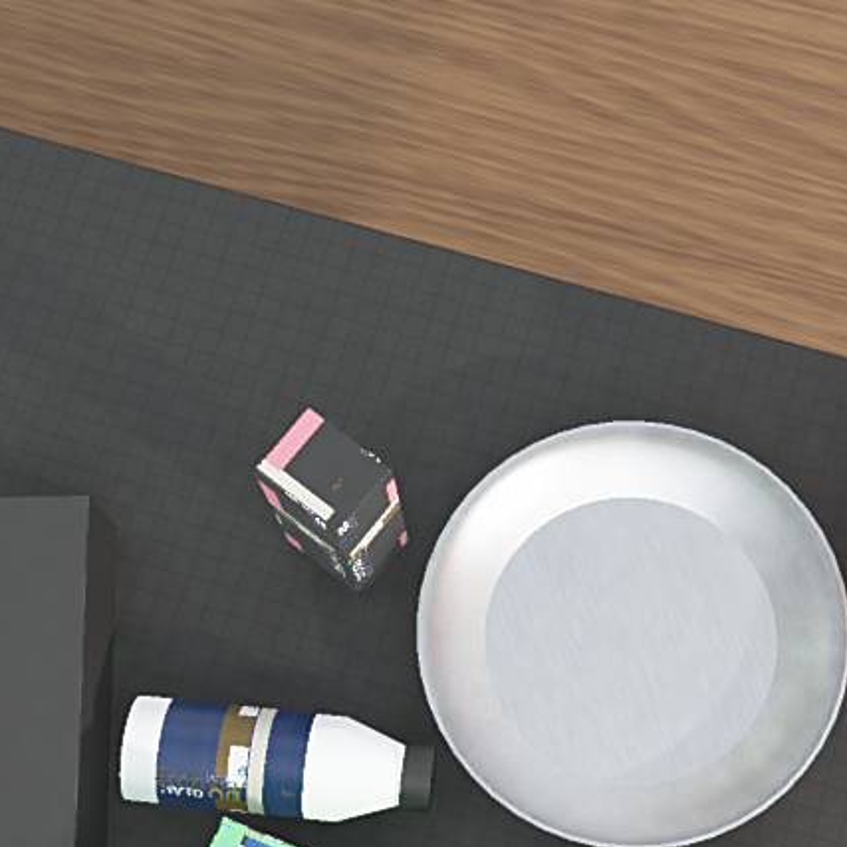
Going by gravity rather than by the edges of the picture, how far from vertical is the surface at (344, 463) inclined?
90 deg
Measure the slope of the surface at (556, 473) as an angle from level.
35 deg
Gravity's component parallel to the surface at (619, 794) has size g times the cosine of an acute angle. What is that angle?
65 deg
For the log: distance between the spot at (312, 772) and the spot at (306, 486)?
5.2 in
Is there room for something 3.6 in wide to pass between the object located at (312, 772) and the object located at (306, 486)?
no
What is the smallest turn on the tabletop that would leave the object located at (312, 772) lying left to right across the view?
7 deg
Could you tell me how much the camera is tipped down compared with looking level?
73 deg
